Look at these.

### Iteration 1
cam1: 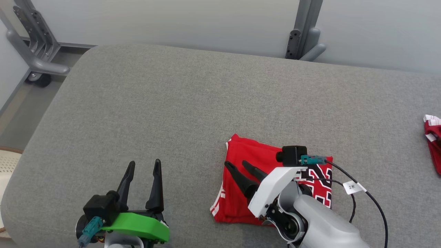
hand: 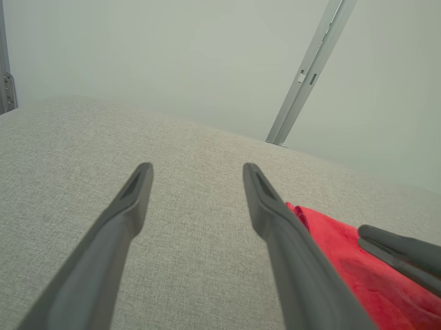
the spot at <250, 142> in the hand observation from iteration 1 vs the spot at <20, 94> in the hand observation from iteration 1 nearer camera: spot at <250, 142> in the hand observation from iteration 1

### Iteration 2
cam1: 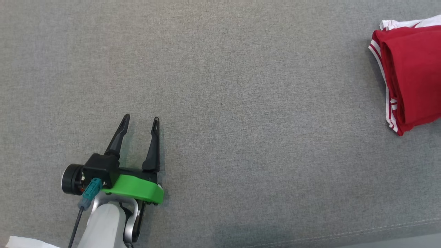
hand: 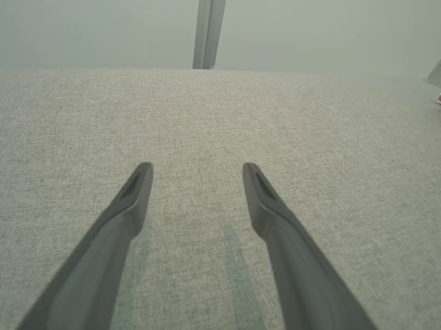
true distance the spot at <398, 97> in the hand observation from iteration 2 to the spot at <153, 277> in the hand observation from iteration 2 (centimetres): 39
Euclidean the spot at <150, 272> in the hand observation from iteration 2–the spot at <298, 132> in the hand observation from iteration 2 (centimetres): 17
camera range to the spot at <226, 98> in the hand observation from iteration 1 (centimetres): 69
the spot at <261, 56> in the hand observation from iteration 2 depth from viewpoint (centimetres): 62
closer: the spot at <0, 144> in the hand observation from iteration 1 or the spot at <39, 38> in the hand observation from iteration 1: spot at <0, 144> in the hand observation from iteration 1
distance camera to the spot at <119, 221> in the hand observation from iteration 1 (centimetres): 7
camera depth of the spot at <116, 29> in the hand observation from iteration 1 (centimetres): 57
